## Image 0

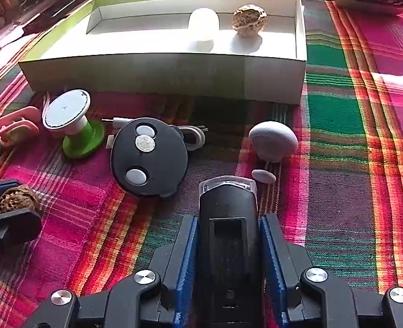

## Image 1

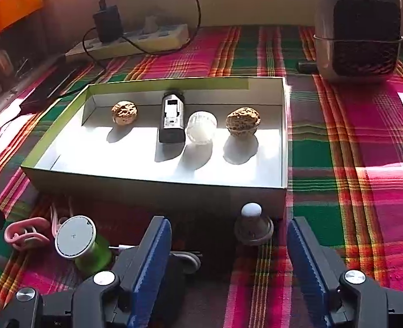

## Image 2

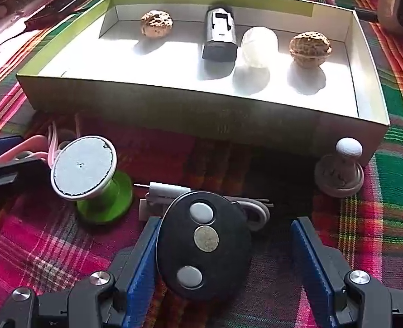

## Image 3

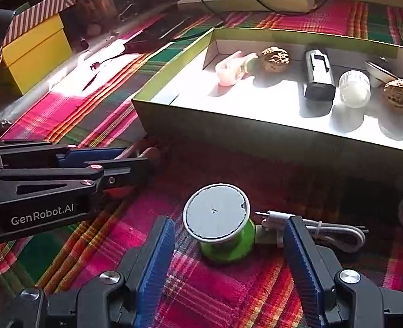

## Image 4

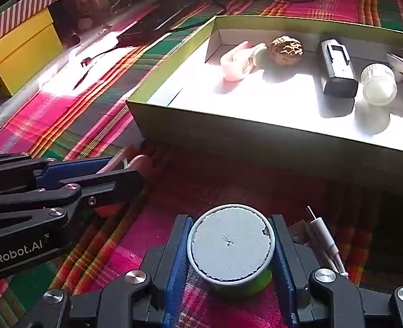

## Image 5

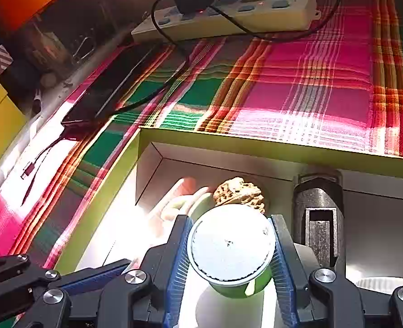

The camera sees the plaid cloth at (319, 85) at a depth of 0.201 m.
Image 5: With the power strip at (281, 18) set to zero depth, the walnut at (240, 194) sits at -0.119 m.
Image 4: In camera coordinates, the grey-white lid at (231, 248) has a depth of 0.102 m.
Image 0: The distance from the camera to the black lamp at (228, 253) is 0.106 m.
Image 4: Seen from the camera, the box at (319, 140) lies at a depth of 0.129 m.
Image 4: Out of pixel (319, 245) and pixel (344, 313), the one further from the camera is pixel (319, 245).
